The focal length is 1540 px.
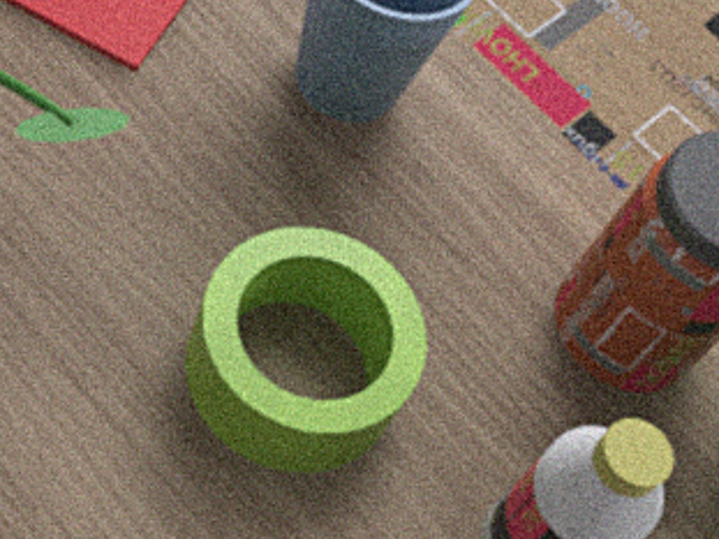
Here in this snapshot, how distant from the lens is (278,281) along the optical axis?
75.9cm

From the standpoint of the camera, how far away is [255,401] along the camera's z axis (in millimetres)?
697

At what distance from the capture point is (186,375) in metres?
0.747

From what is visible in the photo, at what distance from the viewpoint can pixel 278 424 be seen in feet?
2.287

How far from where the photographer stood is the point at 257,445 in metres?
0.720

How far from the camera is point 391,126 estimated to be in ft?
2.809

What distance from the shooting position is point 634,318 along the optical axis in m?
0.754

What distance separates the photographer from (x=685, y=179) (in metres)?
0.712
